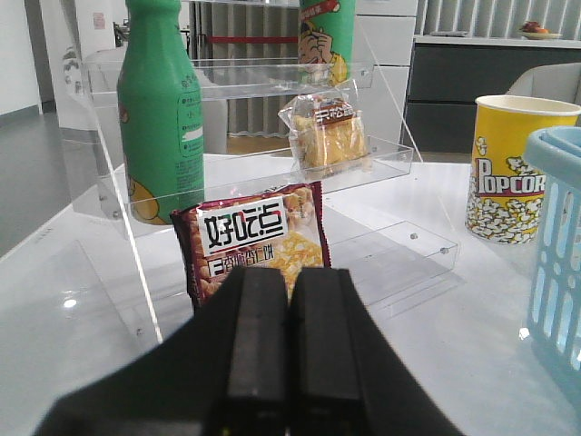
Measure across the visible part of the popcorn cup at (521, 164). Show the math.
Physical span: about 19.5 cm
Edge pixels: (512, 243), (529, 97)
Span in the image = sqrt((529 - 512)^2 + (243 - 97)^2) = 147 px
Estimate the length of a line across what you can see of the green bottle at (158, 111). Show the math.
Physical span: about 6.4 cm
Edge pixels: (119, 113), (201, 109)
Span in the image = sqrt((201 - 119)^2 + (113 - 109)^2) = 82 px
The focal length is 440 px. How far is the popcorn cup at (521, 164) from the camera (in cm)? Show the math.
Distance from the camera = focal length * physical span / span in the image = 440 * 19.5 / 147 = 58.4 cm
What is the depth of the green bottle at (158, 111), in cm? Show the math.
Distance from the camera = focal length * physical span / span in the image = 440 * 6.4 / 82 = 34.3 cm
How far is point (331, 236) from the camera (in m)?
0.601
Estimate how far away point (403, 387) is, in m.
0.074
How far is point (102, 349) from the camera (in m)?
0.382
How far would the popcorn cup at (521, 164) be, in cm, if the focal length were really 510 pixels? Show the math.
Distance from the camera = focal length * physical span / span in the image = 510 * 19.5 / 147 = 67.7 cm
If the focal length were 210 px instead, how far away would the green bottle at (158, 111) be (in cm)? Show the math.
Distance from the camera = focal length * physical span / span in the image = 210 * 6.4 / 82 = 16.4 cm
